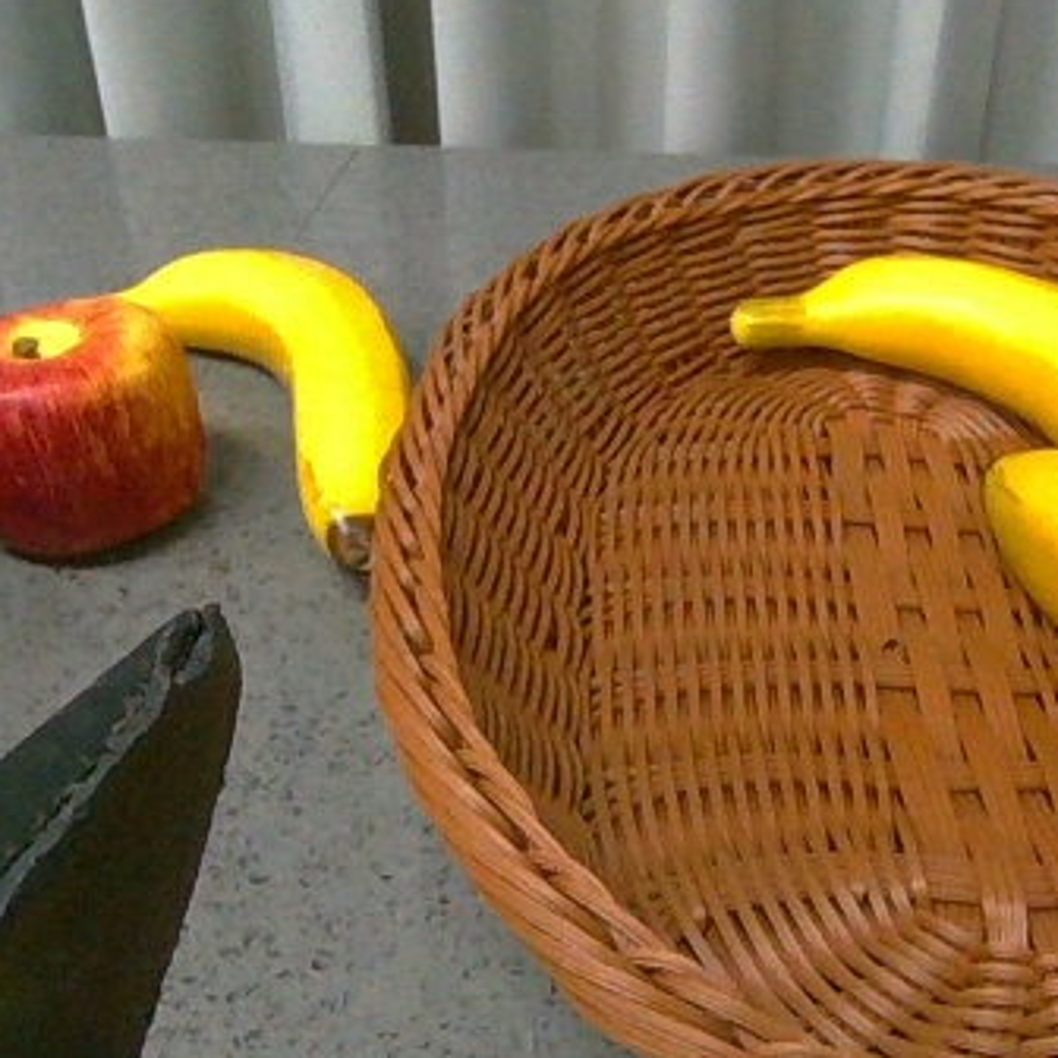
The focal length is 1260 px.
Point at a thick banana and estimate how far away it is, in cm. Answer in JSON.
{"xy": [1018, 338], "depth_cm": 37.7}
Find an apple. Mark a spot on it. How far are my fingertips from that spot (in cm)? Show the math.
Where the fingertips would meet: pixel (703, 633), depth ≈ 10.0 cm
Apple: pixel (58, 407), depth ≈ 32.8 cm
Forward = object depth − fingertip depth = 32.8 − 10.0 = 22.8 cm
Right of the fingertips ≈ -15.2 cm
Down from the fingertips ≈ -0.8 cm
Total distance = √(forward² + right² + down²) = √(22.8² + (-15.2)² + (-0.8)²) = 27.4 cm
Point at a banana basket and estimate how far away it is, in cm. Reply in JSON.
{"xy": [795, 791], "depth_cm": 27.3}
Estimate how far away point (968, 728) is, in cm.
28.8
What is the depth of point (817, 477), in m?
0.370
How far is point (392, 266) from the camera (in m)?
0.518
